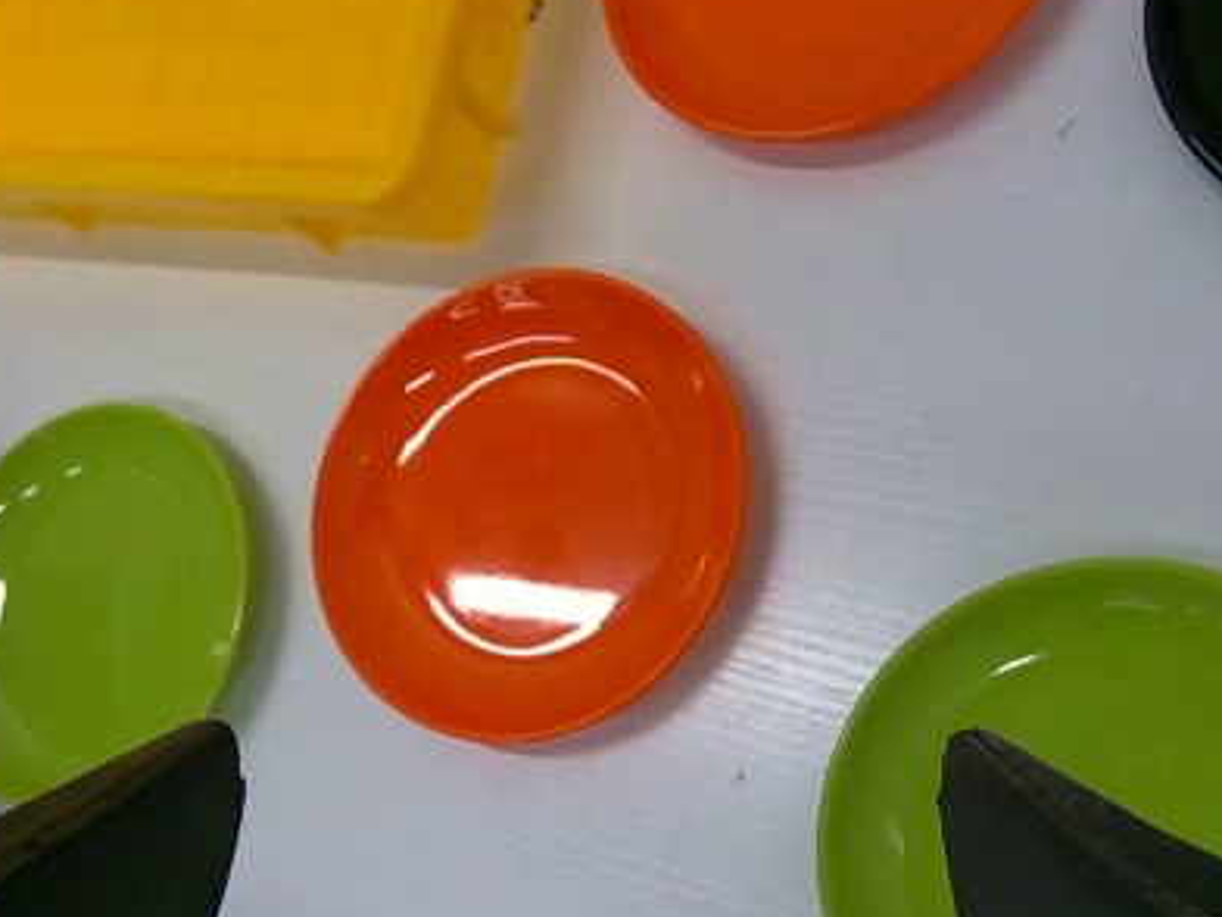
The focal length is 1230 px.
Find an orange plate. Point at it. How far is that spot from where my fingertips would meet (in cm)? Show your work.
Where the fingertips would meet: at (584, 754), depth ~ 14.9 cm
Orange plate: at (531, 500), depth ~ 39.3 cm
Ahead = object depth - fingertip depth = 39.3 - 14.9 = 24.4 cm
Right of the fingertips ~ -2.7 cm
Down from the fingertips ~ -5.0 cm
Total distance = sqrt(ahead**2 + right**2 + down**2) = sqrt(24.4**2 + (-2.7)**2 + (-5.0)**2) = 25.1 cm
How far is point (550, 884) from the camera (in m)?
0.370
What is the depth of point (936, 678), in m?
0.332
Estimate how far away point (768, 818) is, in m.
0.349
